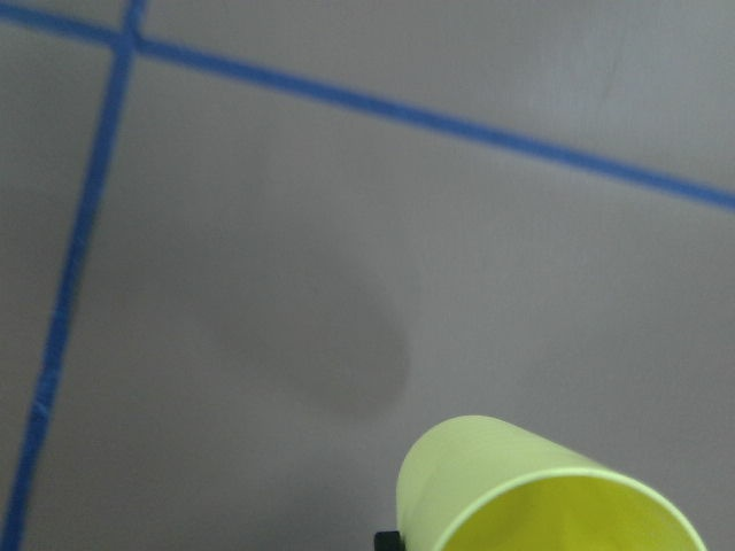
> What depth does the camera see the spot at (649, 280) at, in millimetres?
approx. 290 millimetres
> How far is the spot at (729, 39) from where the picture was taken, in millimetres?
approx. 302 millimetres
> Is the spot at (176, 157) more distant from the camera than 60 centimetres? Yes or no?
no
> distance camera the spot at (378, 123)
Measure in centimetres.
approx. 27.5 centimetres
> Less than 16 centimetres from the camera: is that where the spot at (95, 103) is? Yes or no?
no
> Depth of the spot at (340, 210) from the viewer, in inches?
approx. 10.6 inches
